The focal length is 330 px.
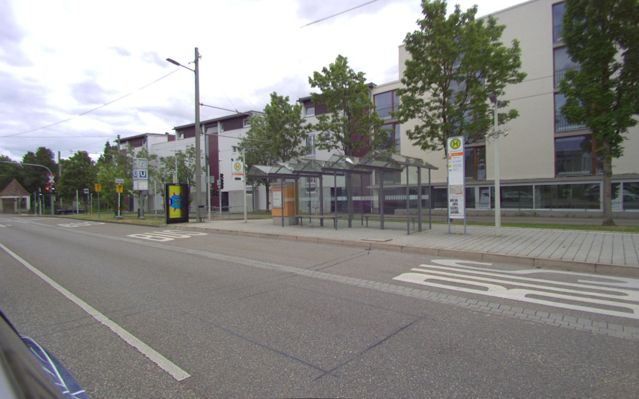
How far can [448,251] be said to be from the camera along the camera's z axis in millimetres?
8103

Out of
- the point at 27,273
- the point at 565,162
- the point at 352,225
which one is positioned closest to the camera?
the point at 27,273

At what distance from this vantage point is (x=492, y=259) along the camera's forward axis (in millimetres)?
7400

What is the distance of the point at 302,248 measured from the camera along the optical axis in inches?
397

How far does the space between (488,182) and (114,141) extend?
5261cm

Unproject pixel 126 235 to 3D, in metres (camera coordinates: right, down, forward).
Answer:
(-9.03, 1.75, 15.91)

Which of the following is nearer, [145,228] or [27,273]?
[27,273]

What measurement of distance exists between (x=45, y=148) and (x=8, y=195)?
10307 mm

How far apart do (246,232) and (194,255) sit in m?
3.87

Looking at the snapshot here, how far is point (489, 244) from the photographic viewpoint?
854 centimetres

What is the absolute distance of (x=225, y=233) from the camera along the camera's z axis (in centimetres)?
1434

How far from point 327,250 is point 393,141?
2041cm

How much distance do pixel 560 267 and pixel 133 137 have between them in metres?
54.3

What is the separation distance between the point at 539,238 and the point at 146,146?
49712 mm

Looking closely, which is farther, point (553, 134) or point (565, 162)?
point (565, 162)

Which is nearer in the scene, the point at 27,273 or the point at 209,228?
the point at 27,273

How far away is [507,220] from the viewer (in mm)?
18537

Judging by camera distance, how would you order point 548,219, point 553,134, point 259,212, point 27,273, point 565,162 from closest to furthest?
point 27,273 < point 548,219 < point 553,134 < point 565,162 < point 259,212

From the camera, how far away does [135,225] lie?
2092 centimetres

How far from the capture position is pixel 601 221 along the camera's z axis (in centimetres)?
1635

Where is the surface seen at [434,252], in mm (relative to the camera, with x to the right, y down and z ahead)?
(2992, 1314, 8263)

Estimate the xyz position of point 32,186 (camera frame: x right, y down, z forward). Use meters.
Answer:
(-55.43, -2.27, 65.14)

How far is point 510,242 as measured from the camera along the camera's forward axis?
8.87 meters
